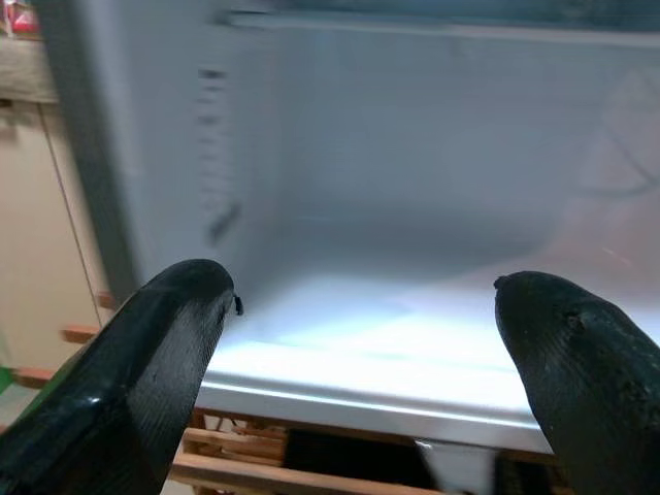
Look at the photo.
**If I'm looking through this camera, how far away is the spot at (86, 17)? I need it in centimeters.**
15.2 cm

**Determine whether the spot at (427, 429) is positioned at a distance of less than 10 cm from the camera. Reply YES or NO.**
NO

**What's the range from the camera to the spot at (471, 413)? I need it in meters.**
0.232 m

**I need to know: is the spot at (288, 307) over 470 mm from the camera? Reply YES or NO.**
NO

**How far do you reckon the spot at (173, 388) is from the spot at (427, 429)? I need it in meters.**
0.195 m

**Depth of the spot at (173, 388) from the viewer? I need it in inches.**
2.9 in

